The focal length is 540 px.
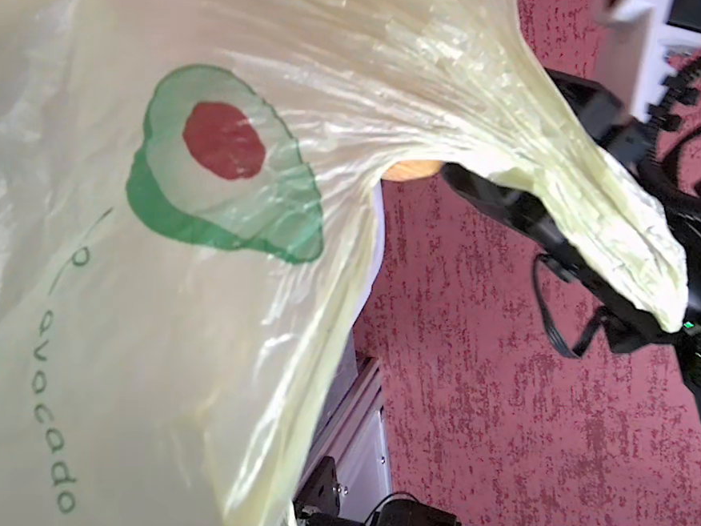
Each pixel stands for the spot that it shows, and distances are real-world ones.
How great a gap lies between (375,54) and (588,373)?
698 mm

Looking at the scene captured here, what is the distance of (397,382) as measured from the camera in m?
0.824

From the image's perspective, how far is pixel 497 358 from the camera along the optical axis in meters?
0.767

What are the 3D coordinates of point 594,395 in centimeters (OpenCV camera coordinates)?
(28.8, 15.1, 74.2)

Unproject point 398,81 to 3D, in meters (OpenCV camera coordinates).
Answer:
(0.009, -0.037, 0.120)

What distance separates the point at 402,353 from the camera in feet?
2.650

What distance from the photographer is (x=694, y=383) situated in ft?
1.069

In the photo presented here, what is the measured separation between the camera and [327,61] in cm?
11.5

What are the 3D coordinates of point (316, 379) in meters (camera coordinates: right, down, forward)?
(-0.007, 0.020, 0.103)

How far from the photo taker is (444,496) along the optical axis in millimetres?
850

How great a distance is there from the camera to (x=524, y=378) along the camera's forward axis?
76.3cm

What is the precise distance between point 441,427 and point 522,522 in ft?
0.521

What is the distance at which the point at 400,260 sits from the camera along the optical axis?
77.2cm

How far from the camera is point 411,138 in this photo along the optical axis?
4.73 inches
